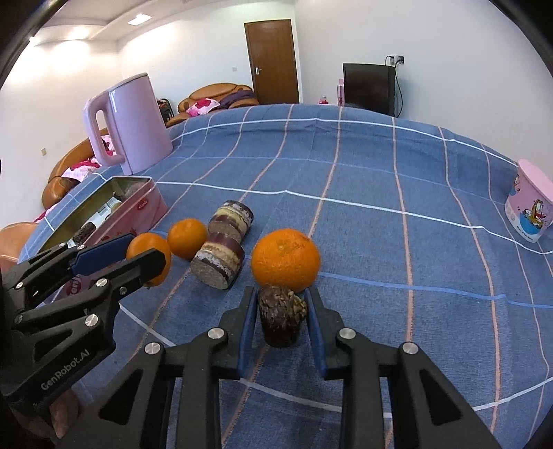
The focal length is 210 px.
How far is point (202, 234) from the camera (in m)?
0.176
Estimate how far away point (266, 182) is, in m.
0.255
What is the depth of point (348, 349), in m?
0.068
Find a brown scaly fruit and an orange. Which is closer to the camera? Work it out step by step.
Brown scaly fruit: pixel (283, 311), depth ≈ 10.0 cm
Orange: pixel (285, 258), depth ≈ 13.0 cm
Depths: 10.0 < 13.0
Answer: brown scaly fruit
